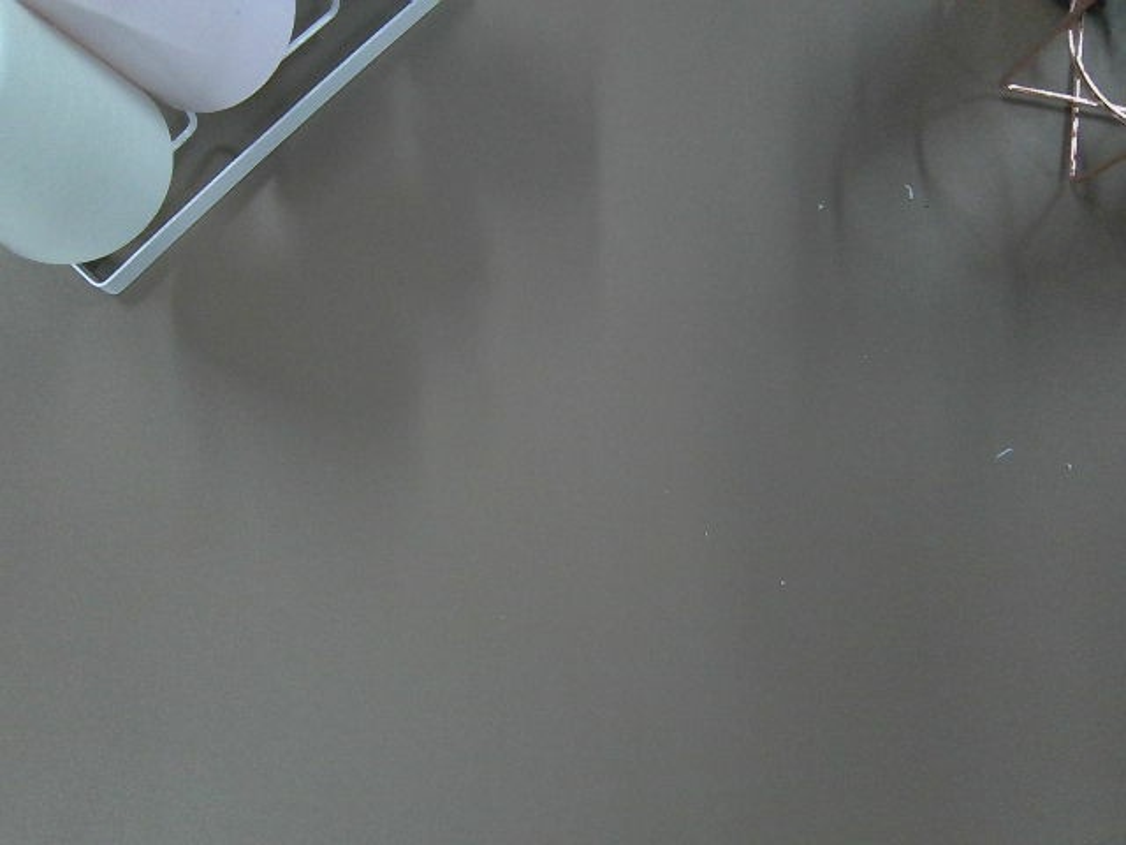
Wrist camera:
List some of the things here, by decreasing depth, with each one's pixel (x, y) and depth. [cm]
1. copper wire stand: [1084, 97]; 41.7 cm
2. white metal rack: [189, 199]; 38.5 cm
3. light pink cup: [190, 55]; 28.0 cm

